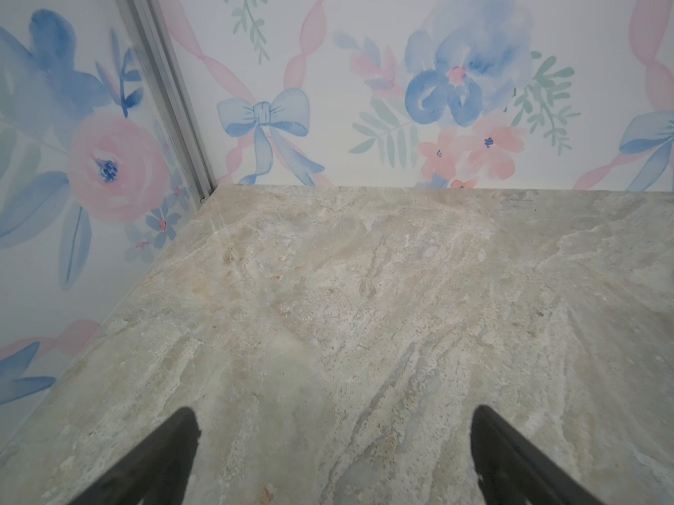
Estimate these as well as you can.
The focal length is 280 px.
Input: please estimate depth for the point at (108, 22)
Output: 321 millimetres
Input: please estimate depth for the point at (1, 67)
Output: 233 millimetres
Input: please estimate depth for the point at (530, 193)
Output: 415 millimetres
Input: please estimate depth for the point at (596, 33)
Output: 320 millimetres
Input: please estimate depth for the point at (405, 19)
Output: 332 millimetres
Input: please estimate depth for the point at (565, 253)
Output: 316 millimetres
